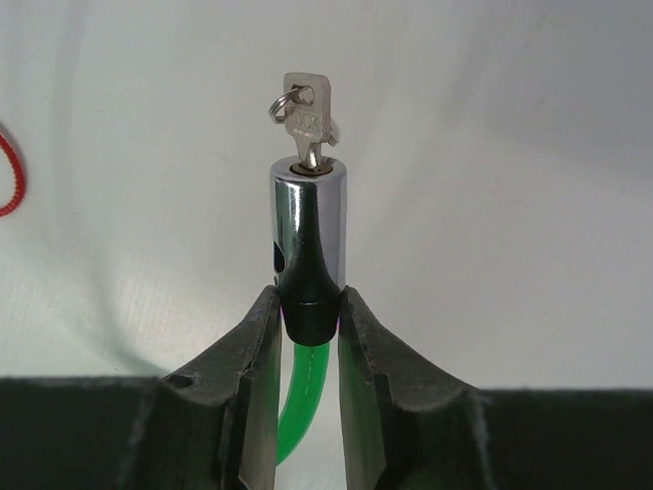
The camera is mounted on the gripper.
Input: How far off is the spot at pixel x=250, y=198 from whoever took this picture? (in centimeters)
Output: 28.0 cm.
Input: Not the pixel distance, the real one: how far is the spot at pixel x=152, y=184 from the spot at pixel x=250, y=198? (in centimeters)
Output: 6.7 cm.
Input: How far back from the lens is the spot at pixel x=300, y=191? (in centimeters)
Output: 11.8 cm.
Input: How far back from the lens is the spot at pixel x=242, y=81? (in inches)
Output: 10.6 in.
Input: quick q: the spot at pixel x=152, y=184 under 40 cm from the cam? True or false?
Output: True.
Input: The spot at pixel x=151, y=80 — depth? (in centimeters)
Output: 27.4 cm.
